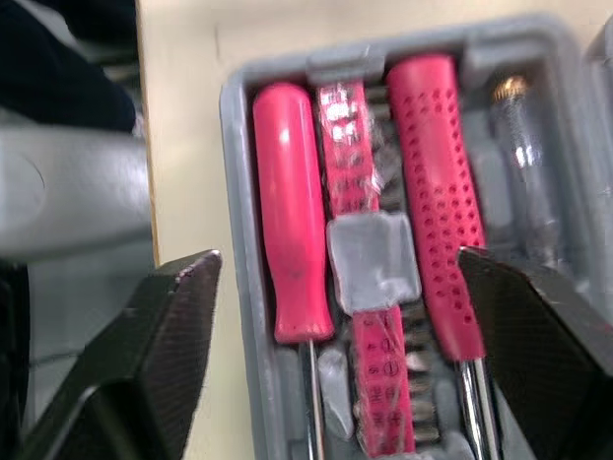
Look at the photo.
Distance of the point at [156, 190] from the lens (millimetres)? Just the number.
153
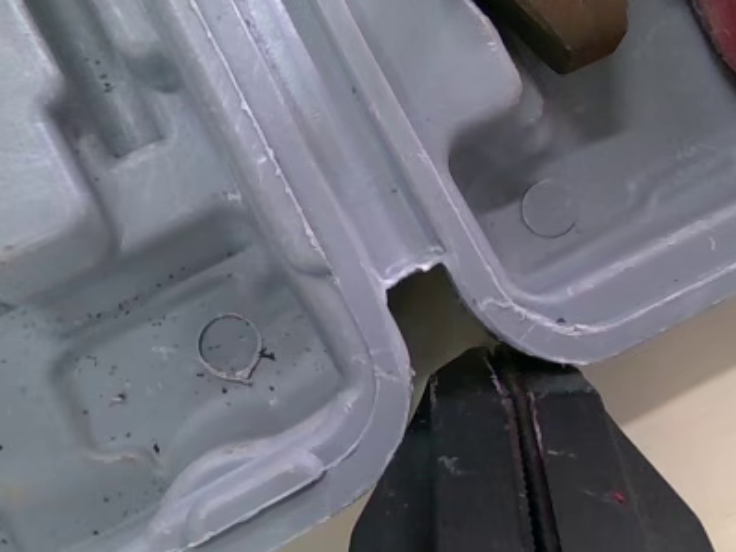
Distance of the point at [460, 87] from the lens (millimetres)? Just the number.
88
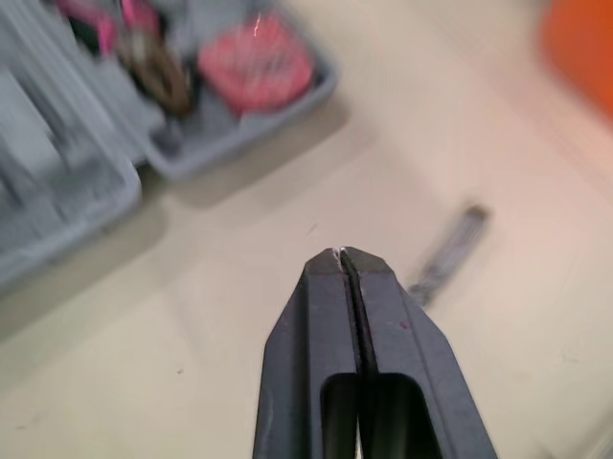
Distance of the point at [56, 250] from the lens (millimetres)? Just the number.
160
